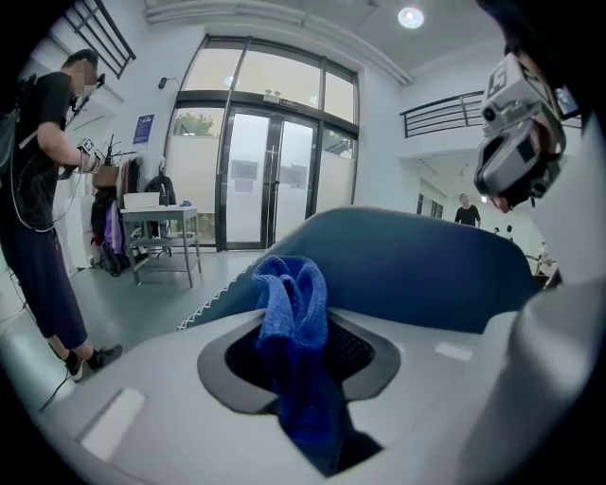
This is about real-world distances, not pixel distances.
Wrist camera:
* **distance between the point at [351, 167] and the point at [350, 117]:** 121 centimeters
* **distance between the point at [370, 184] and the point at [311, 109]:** 187 centimeters
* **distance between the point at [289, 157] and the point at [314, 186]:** 70 centimeters
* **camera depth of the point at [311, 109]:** 214 centimeters
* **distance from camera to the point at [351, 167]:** 281 centimeters
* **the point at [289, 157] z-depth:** 232 centimeters
